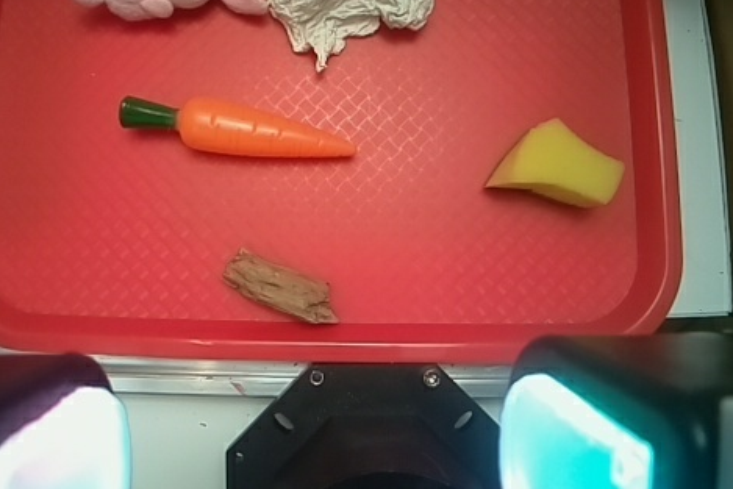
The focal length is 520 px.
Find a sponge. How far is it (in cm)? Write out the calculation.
Position in the image: (550, 164)
Opposite edges: (511, 150), (622, 174)
Size in pixels = √((622 - 511)² + (174 - 150)²) = 114 px
Actual size ≈ 6.3 cm
Distance = focal length × actual size / size in pixels = 520 × 6.3 / 114 = 28.7 cm
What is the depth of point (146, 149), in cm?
30.1
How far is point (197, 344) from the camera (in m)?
0.281
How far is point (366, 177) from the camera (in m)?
0.295
